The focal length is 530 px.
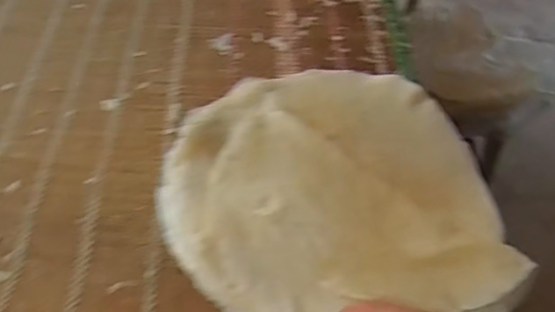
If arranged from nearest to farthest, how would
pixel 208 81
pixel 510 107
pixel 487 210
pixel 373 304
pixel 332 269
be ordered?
1. pixel 373 304
2. pixel 332 269
3. pixel 487 210
4. pixel 208 81
5. pixel 510 107

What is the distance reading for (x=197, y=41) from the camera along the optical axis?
871mm

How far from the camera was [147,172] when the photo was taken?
0.67m

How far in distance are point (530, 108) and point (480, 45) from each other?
203 millimetres

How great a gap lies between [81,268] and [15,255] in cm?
8.1

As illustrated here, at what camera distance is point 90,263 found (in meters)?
0.58

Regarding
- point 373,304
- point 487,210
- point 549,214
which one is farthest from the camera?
point 549,214

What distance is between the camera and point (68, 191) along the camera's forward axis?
642 millimetres

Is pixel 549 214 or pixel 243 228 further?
pixel 549 214

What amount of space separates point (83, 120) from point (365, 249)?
1.397 ft

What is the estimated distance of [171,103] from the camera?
0.75 meters

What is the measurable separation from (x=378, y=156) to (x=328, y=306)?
0.701 feet

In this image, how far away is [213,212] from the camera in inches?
23.03

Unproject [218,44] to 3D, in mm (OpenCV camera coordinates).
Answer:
(-96, -181, 863)

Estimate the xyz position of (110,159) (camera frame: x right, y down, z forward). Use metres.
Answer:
(-0.215, 0.005, 0.680)

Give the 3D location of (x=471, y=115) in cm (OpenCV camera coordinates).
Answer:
(50.8, -10.6, 141.7)

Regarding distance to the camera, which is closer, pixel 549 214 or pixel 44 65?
pixel 44 65

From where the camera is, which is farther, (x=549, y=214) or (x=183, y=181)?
(x=549, y=214)

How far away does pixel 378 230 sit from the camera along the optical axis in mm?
570

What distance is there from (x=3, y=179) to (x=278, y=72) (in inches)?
16.17

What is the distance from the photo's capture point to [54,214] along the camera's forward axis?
620 millimetres

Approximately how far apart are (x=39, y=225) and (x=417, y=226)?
429 millimetres

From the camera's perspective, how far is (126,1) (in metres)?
0.94
